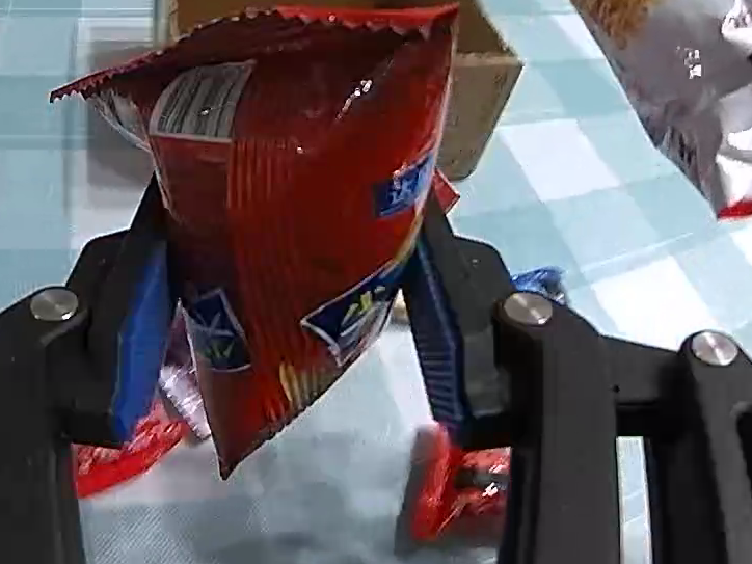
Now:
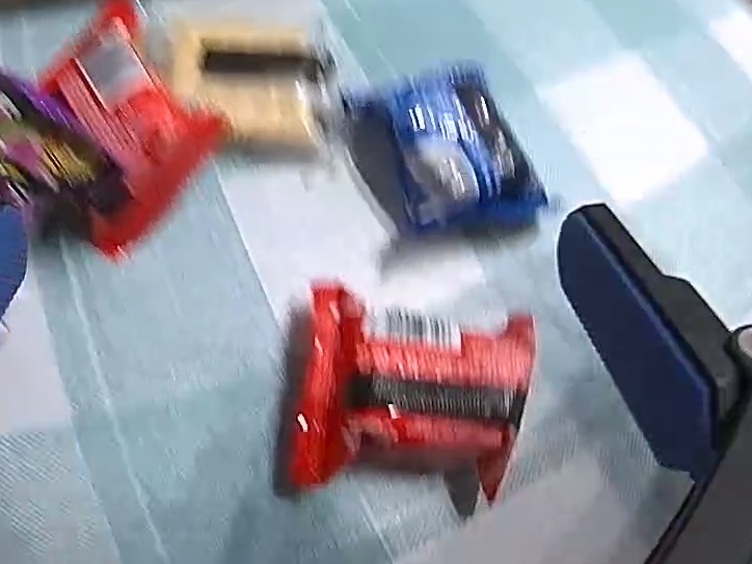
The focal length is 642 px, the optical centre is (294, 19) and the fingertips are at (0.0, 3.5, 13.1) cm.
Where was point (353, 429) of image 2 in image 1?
[460, 501]
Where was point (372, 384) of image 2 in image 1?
[474, 474]
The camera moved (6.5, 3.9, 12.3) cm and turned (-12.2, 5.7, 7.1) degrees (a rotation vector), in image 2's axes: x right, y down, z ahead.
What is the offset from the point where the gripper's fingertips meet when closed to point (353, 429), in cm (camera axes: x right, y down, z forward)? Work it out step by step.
Same point in image 1: (460, 501)
Lens distortion: too large to triangulate
Depth ≈ 16.7 cm
Right of the camera ≈ 1.8 cm
Down from the camera ≈ 12.6 cm
Offset = (right, down, depth) - fingertips = (1.8, 12.6, 16.7) - (0.0, 3.5, 13.1) = (1.8, 9.1, 3.6) cm
If I closed now, would that point be between the fingertips? no
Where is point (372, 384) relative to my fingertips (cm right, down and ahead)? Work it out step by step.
Same point in image 1: (474, 474)
Lens distortion: too large to triangulate
Depth ≈ 17.0 cm
Right of the camera ≈ 2.4 cm
Down from the camera ≈ 11.0 cm
Offset = (right, down, depth) - fingertips = (2.4, 11.0, 17.0) - (0.0, 3.5, 13.1) = (2.4, 7.5, 3.9) cm
If I closed now, would that point be between the fingertips? no
